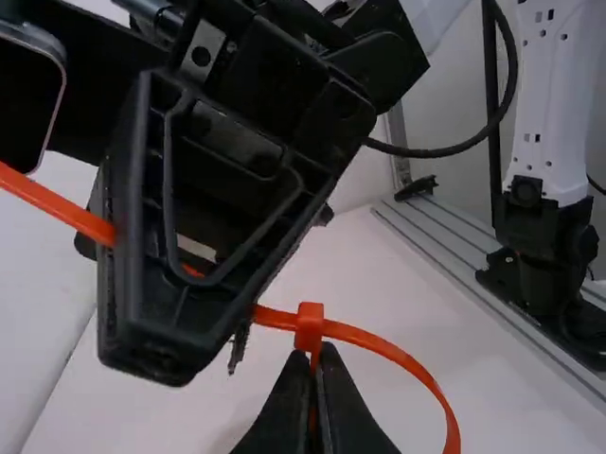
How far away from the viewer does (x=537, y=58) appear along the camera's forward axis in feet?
1.09

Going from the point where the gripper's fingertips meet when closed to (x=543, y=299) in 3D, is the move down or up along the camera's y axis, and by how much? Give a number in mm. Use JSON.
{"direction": "down", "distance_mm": 45}

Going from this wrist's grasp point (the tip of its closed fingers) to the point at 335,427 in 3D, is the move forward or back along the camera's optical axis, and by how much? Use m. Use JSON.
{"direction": "back", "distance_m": 0.037}

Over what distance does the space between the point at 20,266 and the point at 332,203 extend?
65.3 centimetres

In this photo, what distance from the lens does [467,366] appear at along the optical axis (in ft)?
1.46

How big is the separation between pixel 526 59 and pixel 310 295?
0.47 m

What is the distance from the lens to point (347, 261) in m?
0.73

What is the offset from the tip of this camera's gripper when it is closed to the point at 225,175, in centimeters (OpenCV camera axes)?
(-2.5, -5.0, 1.2)

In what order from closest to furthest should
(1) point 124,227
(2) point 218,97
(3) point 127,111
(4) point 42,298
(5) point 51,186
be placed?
(1) point 124,227
(3) point 127,111
(2) point 218,97
(4) point 42,298
(5) point 51,186

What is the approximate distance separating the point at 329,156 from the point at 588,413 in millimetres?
414

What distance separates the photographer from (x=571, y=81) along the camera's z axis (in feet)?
1.06

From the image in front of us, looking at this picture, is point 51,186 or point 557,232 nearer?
point 557,232

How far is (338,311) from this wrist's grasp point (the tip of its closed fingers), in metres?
0.51

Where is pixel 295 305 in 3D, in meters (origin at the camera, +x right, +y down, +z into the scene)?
(-0.027, 0.129, 0.641)

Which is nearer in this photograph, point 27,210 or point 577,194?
point 577,194

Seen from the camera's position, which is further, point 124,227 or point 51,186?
point 51,186

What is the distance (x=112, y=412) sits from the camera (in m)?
0.51

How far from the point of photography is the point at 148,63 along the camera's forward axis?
128 millimetres

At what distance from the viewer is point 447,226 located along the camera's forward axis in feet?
2.29

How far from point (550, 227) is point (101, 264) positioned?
0.41m

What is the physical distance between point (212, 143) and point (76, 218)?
46 millimetres

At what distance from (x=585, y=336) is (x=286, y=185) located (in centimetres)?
43.7

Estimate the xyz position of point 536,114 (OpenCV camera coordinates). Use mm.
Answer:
(215, -110, 349)

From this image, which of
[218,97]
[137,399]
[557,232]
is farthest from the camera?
[137,399]

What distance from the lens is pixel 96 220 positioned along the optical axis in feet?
0.24

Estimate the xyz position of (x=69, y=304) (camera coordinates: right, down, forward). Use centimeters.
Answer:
(-48.6, 14.8, 73.7)

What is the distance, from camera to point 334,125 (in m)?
0.12
